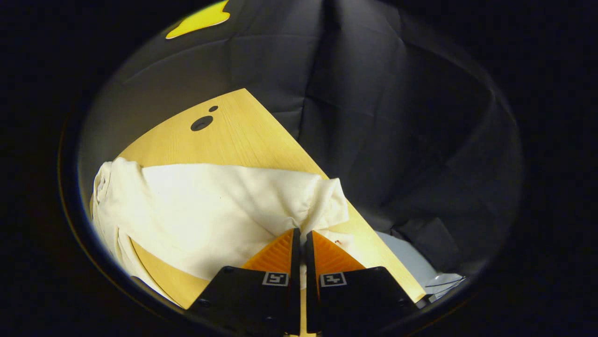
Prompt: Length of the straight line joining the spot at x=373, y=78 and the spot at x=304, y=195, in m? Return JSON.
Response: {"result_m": 0.527}

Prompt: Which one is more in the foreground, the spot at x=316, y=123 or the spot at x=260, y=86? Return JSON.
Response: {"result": "spot at x=260, y=86"}

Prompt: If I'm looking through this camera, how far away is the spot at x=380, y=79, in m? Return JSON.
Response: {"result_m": 0.368}

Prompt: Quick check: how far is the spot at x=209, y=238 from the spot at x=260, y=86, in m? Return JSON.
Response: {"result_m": 0.548}

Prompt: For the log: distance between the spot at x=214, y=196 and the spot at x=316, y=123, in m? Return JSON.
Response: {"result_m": 0.579}

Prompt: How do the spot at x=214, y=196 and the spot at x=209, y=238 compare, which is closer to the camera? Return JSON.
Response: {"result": "spot at x=209, y=238"}

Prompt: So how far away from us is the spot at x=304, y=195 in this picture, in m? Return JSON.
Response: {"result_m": 0.141}

